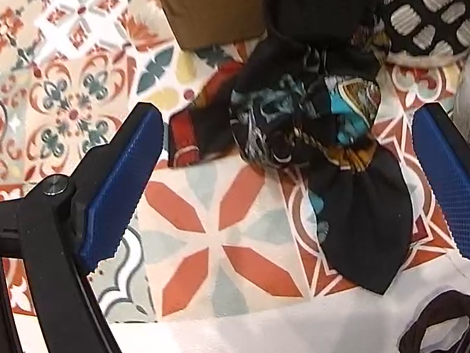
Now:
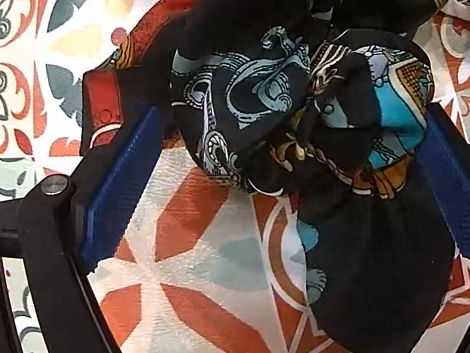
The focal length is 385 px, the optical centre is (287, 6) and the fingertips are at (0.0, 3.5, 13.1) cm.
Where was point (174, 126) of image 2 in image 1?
[232, 139]
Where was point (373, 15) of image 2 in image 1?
[342, 68]
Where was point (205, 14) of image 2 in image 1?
[249, 72]
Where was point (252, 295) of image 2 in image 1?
[283, 246]
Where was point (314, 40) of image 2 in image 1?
[308, 81]
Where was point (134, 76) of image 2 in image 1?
[203, 116]
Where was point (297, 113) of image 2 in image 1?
[295, 114]
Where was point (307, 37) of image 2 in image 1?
[304, 80]
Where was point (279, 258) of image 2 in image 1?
[299, 220]
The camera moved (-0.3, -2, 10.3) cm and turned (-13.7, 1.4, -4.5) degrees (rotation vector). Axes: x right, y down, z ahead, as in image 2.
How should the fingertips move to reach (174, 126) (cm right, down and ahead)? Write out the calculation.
Match in image 1: (232, 139)
Lens distortion: significant, but it mostly cancels in the depth
Corrected for the turn = (232, 139) rotated by (13.7, -1.4, 4.5) degrees = (219, 38)
Shift in y = 38 - 126 = -88 px
Pixels from centre = 38 - 6 = 32 px
Depth = (focal length × move down - pixels from centre × move ahead) / shift = (385 × (-2) - 32 × 10.3) / (-88) = (-770 - 329.6) / (-88) = -1099.6 / (-88) = 12.5 cm
Right of the camera ≈ -3.9 cm
Down from the camera ≈ 4.1 cm
From the fingertips = (right, down, depth) - fingertips = (-3.9, 4.1, 12.5) - (0.0, 3.5, 13.1) = (-3.9, 0.6, -0.6) cm
Between the fingers? maybe
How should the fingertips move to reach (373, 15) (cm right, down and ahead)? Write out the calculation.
Match in image 1: (342, 68)
Lens distortion: small
Corrected for the turn = (342, 68) rotated by (13.7, -1.4, 4.5) degrees = (330, -21)
Shift in x = 330 - 373 = -43 px
Pixels from centre = 330 - 287 = 43 px
Depth = (focal length × move right - pixels from centre × move ahead) / shift = (385 × (-0.3) - 43 × 10.3) / (-43) = (-115.5 - 442.9) / (-43) = -558.4 / (-43) = 13.0 cm
Right of the camera = (x - centre x) × depth / focal length = (373 - 287) × 13.0 / 385 = 2.9 cm
Down from the camera = (y - centre y) × depth / focal length = (15 - 6) × 13.0 / 385 = 0.3 cm
From the fingertips = (right, down, depth) - fingertips = (2.9, 0.3, 13.0) - (0.0, 3.5, 13.1) = (2.9, -3.2, -0.1) cm
Between the fingers? no
